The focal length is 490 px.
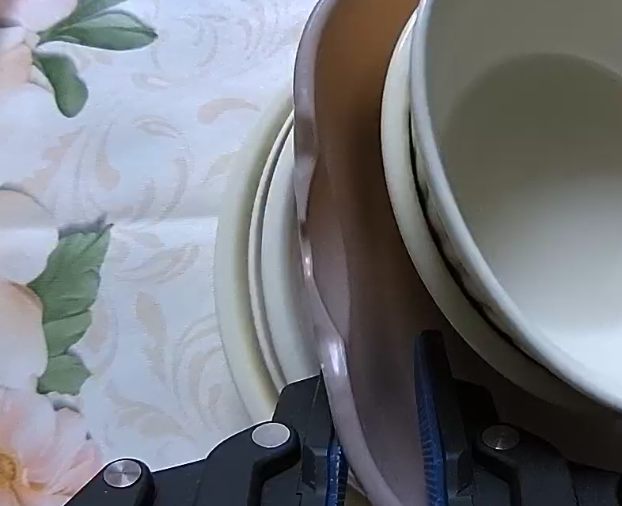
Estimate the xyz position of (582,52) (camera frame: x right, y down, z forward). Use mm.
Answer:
(79, -60, 120)

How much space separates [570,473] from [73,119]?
9.08 inches

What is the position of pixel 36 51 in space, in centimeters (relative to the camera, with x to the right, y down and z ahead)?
(-14.9, -10.1, 21.2)

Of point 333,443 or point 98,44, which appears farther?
point 98,44

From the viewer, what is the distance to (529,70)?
0.12m

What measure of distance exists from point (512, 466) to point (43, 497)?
0.20 meters

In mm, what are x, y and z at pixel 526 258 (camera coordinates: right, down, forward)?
(57, 2, 122)

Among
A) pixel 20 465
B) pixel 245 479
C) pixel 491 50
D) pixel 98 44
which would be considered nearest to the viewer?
pixel 245 479

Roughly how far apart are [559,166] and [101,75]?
20.3 centimetres

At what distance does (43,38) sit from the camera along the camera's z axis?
21.4 cm

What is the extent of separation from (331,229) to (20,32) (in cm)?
22.7

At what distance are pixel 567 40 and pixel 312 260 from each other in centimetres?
9.9

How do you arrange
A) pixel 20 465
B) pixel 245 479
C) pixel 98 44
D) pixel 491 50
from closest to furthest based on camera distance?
pixel 245 479
pixel 491 50
pixel 20 465
pixel 98 44

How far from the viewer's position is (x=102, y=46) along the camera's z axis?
0.21 m

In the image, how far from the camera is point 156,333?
18.8cm

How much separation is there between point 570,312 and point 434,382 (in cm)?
5.3

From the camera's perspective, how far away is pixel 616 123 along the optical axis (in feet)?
0.40

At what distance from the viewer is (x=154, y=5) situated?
220 mm

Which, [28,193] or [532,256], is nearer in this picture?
[532,256]

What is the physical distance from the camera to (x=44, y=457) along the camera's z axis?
179mm

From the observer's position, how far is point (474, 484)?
71 millimetres

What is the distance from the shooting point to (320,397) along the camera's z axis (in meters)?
0.10

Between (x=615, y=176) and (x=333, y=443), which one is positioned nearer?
(x=333, y=443)
